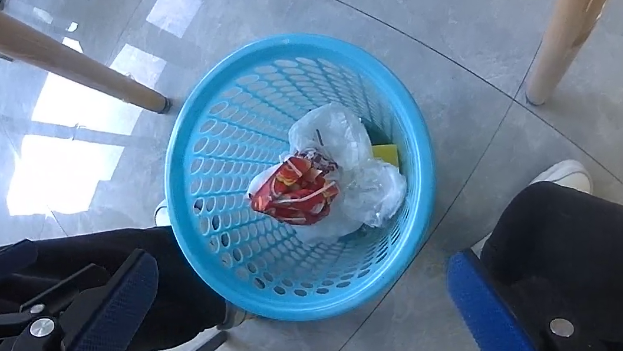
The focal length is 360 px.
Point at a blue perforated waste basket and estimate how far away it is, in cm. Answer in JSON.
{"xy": [211, 157], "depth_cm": 42.4}
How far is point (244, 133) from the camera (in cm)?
46.4
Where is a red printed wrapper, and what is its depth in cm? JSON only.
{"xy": [297, 193], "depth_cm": 41.7}
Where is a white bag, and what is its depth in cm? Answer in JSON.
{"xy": [329, 134], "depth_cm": 48.4}
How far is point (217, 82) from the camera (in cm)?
36.9
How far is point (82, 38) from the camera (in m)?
0.823
